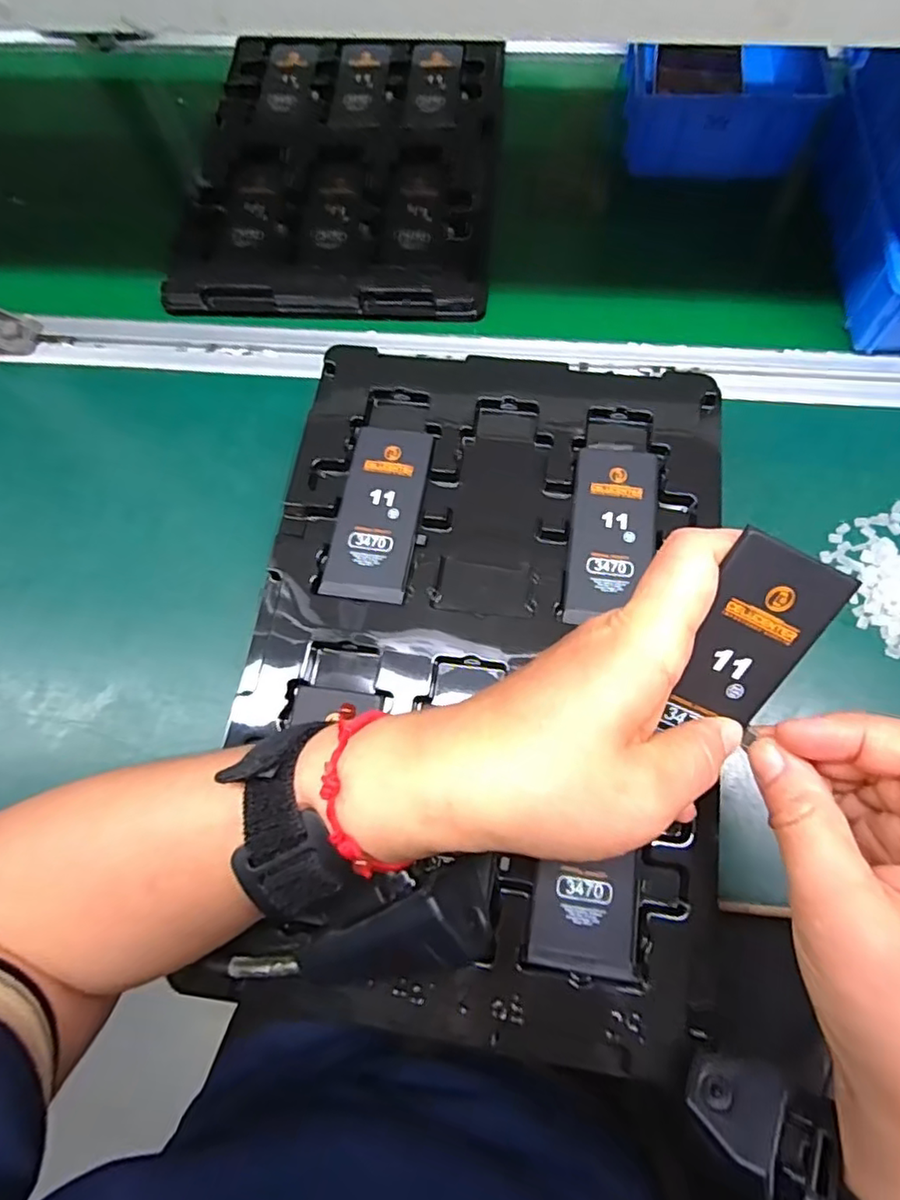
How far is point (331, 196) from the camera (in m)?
0.457
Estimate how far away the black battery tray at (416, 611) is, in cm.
29.7
